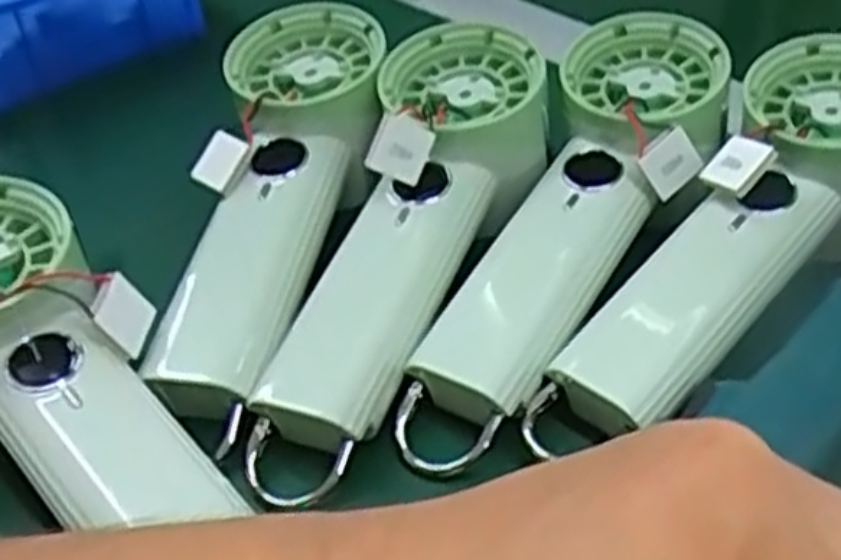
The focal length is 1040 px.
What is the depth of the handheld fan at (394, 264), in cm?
35.8
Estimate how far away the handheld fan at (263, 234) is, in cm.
37.9
